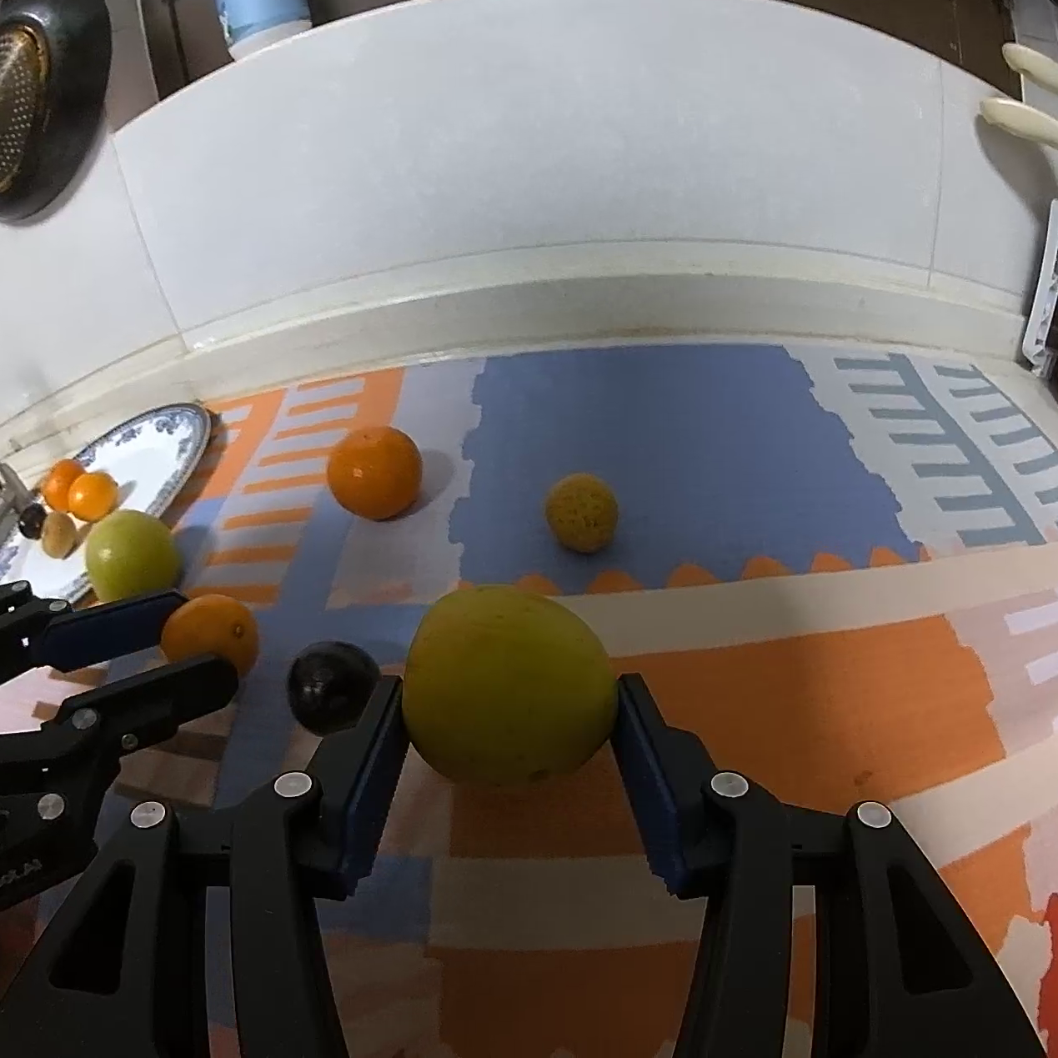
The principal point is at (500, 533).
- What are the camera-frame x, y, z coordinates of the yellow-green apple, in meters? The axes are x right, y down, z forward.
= (0.000, 0.025, 0.093)
